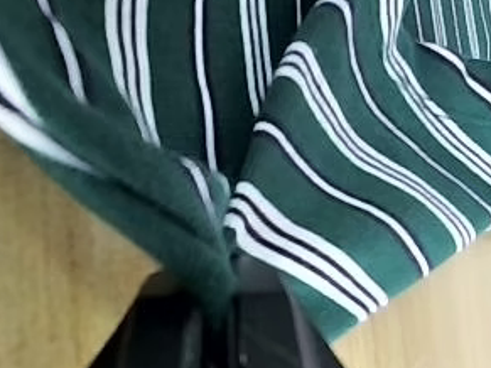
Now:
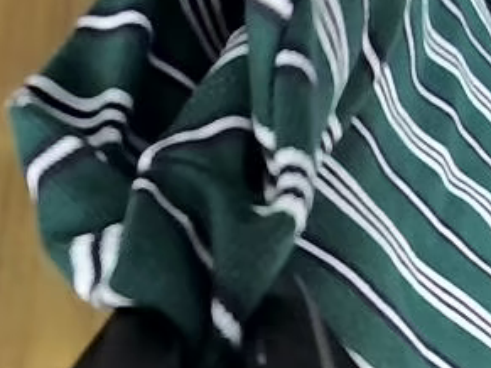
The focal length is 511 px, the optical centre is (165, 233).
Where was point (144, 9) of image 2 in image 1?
moved
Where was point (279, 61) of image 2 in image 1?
moved
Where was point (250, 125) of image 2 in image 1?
moved
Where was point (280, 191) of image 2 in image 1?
moved
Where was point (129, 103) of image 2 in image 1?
moved
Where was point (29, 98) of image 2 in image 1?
moved
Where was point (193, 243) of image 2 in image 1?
moved
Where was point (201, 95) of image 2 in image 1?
moved
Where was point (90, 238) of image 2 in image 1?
moved
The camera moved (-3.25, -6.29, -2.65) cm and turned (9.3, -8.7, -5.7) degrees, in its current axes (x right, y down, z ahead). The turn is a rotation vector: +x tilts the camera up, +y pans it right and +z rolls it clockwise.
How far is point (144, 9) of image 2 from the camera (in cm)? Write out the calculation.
Same point in image 1: it moved, so can't triangulate
Depth ≈ 10.8 cm
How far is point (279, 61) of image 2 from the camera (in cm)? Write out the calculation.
Same point in image 1: it moved, so can't triangulate
Depth ≈ 9.2 cm
